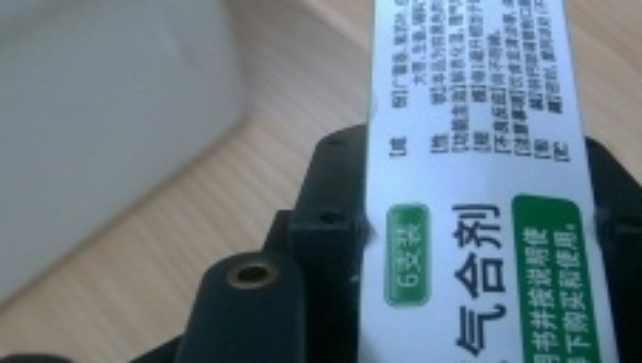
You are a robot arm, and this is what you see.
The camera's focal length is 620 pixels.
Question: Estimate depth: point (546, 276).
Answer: 0.070m.

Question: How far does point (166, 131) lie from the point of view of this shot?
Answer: 0.246m.

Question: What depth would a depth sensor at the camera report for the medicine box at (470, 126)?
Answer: 0.080m.

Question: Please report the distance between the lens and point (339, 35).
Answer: 0.309m.

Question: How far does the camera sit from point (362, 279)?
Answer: 0.074m.

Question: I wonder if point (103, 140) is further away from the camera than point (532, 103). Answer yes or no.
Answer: Yes.

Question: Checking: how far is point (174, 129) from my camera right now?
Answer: 0.248m.

